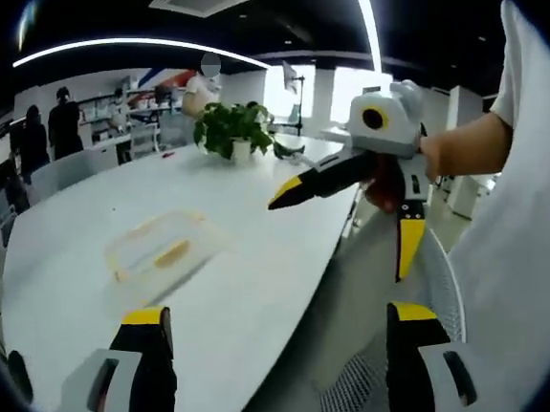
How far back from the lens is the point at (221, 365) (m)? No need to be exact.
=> ~0.18 m
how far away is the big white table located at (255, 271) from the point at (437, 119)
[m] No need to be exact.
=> ~5.69 m
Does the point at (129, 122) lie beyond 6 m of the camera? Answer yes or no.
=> no
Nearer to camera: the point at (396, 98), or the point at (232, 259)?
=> the point at (396, 98)
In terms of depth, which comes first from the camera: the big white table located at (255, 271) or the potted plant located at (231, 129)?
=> the big white table
